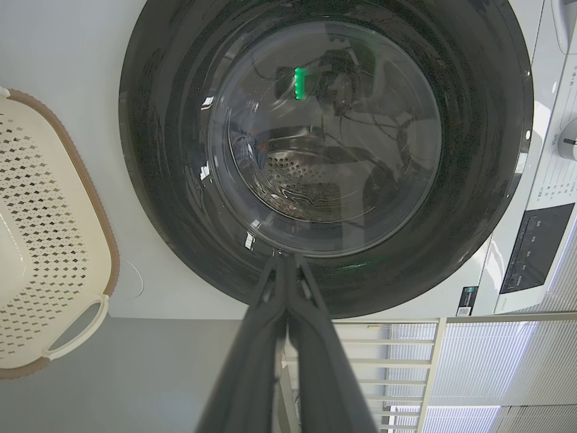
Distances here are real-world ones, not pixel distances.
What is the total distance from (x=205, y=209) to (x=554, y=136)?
1.386 ft

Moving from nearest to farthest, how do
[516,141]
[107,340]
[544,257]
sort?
[516,141], [544,257], [107,340]

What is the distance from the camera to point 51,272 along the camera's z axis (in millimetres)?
430

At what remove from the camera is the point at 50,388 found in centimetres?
45.2

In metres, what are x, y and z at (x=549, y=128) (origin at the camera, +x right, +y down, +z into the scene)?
(0.292, -0.099, 0.311)

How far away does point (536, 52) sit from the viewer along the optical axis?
279 millimetres

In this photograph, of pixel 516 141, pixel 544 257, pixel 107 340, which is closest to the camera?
pixel 516 141

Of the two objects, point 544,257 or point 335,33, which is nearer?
point 335,33

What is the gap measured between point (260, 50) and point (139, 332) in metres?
0.651

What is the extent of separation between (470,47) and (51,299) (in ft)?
1.904

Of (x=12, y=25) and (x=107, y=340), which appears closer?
(x=12, y=25)

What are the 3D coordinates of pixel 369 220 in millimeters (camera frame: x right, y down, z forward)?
(109, 6, 398)

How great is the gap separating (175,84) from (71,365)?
0.499m

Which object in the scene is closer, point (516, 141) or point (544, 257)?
point (516, 141)

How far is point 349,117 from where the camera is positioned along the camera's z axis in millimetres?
354

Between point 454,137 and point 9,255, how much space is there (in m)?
0.604

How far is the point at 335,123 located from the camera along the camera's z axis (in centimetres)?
36.1

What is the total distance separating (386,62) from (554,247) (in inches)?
13.29

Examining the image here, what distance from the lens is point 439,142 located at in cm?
33.2

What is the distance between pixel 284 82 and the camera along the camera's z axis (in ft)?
1.134

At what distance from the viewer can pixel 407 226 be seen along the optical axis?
374mm

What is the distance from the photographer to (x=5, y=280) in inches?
15.75

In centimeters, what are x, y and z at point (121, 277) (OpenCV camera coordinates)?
(-28.7, 10.5, 50.6)
